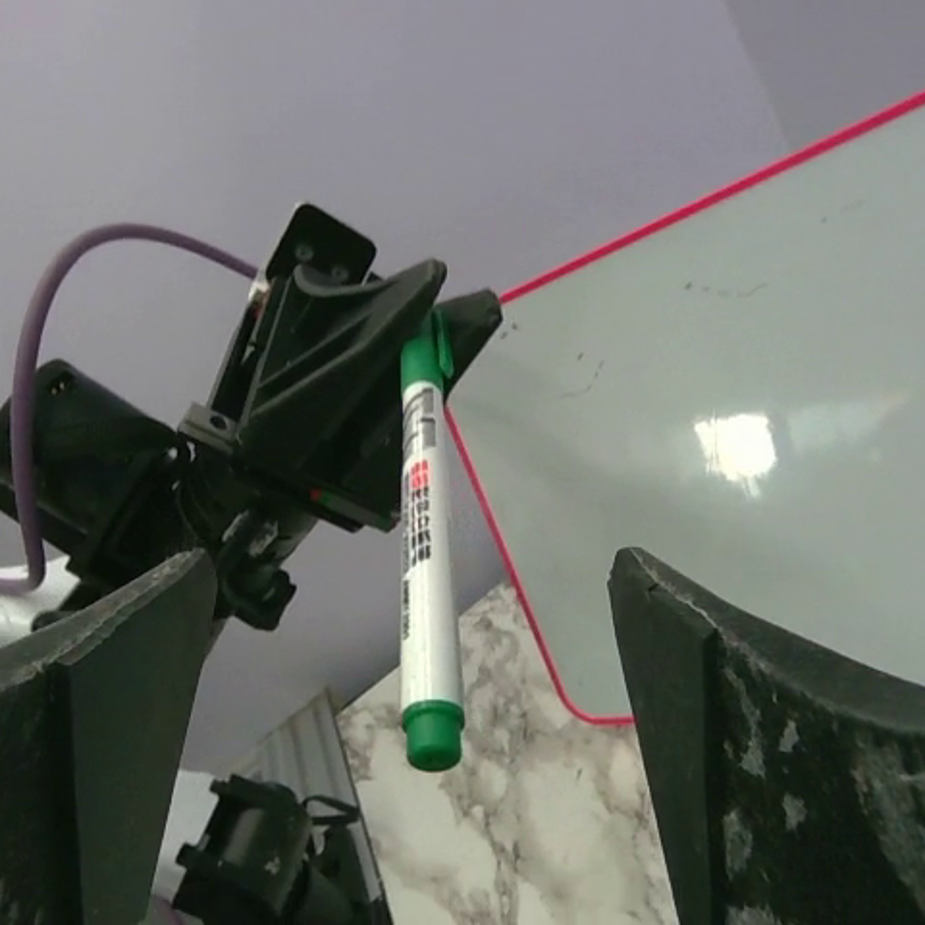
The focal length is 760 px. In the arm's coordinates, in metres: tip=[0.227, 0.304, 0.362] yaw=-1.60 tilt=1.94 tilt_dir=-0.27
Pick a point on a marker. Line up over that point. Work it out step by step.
Marker: at (430, 675)
Where the gripper would land: (409, 567)
Error right in the picture ≈ 0.003 m
Error up in the picture ≈ -0.030 m
Picture right, in the arm's axes = (cos(yaw), sin(yaw)) = (cos(-1.60), sin(-1.60)) = (-0.029, -1.000)
Picture up, in the arm's axes = (-sin(yaw), cos(yaw)) = (1.000, -0.029)
Move = error right * picture right + error up * picture up = 0.003 * (-0.029, -1.000) + (-0.030) * (1.000, -0.029) = (-0.030, -0.002) m
Goal = tip + move = (0.227, 0.304) + (-0.030, -0.002) = (0.197, 0.302) m
Distance to move = sqrt((-0.030)^2 + (-0.002)^2) = 0.030 m
Lined up to begin with (within 0.02 m)? 0.030 >= 0.02, so no
